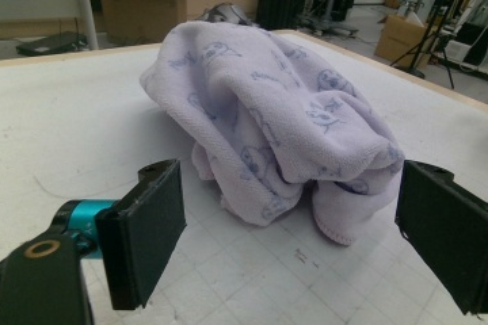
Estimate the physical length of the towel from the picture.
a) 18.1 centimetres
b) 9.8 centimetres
a
